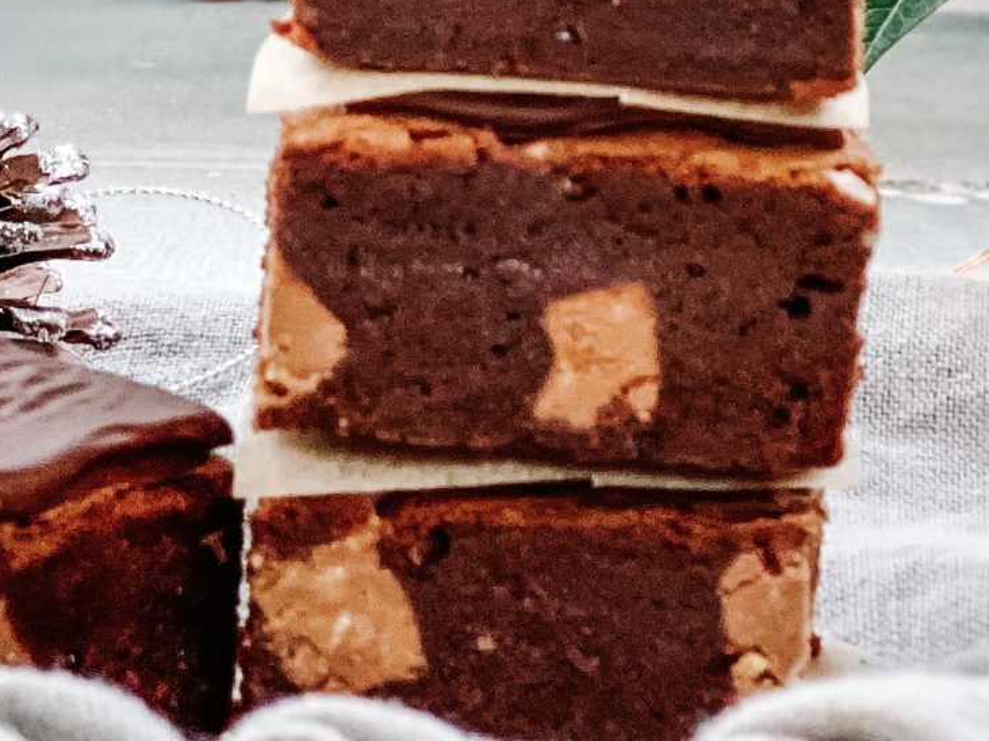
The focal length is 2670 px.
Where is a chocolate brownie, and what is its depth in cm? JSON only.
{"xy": [566, 288], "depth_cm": 25.5}
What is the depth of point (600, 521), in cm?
26.2
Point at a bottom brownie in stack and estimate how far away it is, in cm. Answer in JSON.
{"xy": [535, 603], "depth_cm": 26.5}
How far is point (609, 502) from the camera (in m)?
0.263
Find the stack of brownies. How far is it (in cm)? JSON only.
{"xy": [566, 217], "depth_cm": 25.3}
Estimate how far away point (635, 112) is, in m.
0.251
